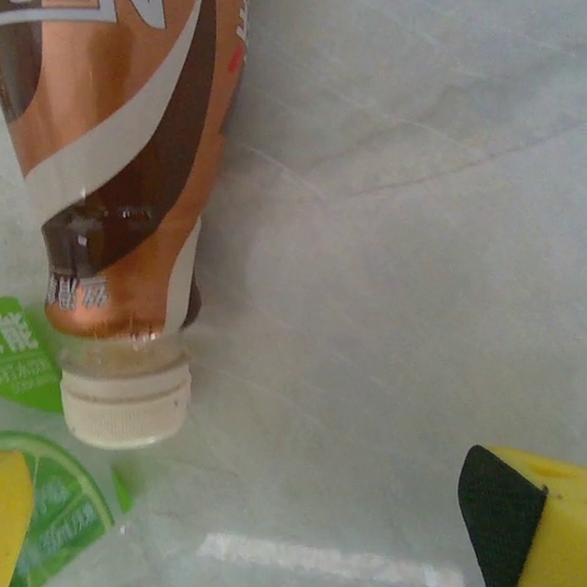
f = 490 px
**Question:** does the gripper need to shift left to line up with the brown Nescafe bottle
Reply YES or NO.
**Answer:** YES

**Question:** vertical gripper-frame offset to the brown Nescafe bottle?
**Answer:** 6.8 centimeters up

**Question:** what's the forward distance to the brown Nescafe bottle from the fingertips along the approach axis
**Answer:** 2.8 centimeters

